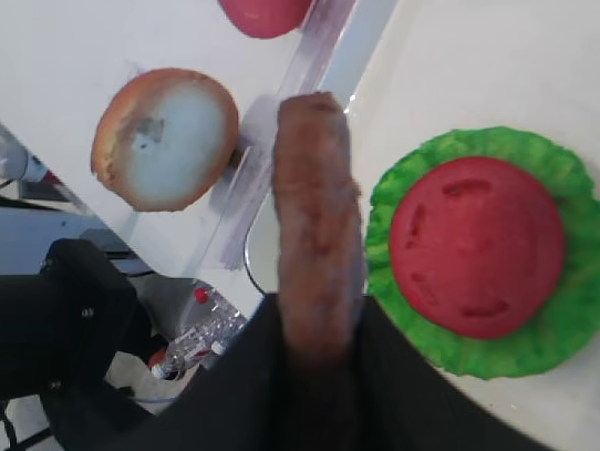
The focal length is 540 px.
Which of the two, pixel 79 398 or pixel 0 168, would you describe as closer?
pixel 79 398

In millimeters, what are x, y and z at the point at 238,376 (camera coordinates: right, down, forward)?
(-9, 23, 84)

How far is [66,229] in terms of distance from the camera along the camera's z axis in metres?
1.04

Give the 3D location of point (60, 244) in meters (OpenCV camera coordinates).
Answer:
(-0.209, 0.016, 0.483)

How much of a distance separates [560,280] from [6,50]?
0.55 metres

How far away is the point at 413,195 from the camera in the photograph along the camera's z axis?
0.27 m

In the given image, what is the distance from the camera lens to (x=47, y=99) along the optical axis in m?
0.51

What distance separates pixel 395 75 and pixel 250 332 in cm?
24.6

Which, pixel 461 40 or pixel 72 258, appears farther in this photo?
pixel 72 258

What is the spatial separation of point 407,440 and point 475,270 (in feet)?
0.65

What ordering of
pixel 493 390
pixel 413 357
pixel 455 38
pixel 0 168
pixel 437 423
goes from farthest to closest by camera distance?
pixel 0 168 > pixel 455 38 > pixel 493 390 > pixel 413 357 > pixel 437 423

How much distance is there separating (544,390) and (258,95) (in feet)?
0.81

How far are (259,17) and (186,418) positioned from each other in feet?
0.94

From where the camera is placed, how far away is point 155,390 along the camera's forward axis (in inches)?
74.84

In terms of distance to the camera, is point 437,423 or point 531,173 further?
point 531,173

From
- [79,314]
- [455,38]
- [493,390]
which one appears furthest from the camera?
[79,314]

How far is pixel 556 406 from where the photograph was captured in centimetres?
25.4

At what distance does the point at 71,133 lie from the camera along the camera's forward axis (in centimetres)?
48.8

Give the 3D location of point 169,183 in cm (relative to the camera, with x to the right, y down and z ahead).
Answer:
(-8.1, -2.6, 34.0)

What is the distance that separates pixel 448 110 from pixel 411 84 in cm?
2.8

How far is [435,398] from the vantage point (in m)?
0.08

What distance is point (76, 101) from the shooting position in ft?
1.59

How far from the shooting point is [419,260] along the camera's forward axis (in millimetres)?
265
